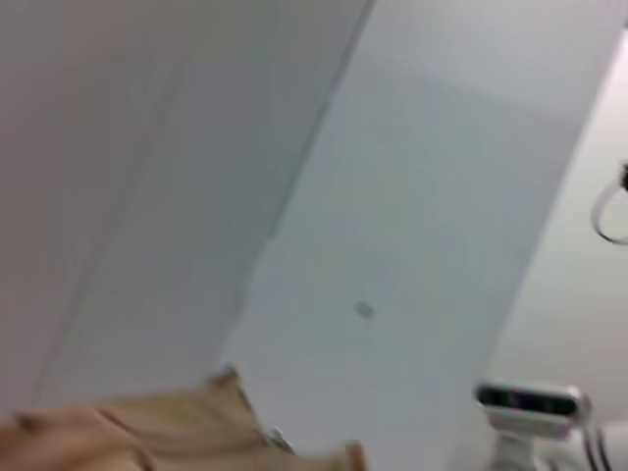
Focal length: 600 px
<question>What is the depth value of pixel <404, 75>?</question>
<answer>About 969 mm</answer>
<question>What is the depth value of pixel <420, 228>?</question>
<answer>About 976 mm</answer>
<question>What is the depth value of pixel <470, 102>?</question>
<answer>About 962 mm</answer>
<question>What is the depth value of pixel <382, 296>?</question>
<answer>About 983 mm</answer>
